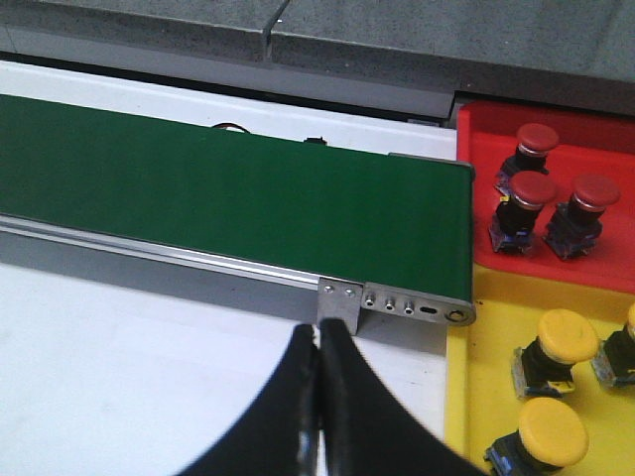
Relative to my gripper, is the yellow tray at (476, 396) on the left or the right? right
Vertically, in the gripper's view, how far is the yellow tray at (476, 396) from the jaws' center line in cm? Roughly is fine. down 18 cm
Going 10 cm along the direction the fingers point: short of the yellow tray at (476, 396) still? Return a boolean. true
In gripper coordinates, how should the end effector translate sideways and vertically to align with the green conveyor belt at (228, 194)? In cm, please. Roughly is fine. left 8 cm, down 5 cm
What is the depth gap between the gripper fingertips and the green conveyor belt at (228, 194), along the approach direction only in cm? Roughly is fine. about 30 cm
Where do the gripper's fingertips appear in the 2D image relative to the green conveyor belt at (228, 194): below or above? below
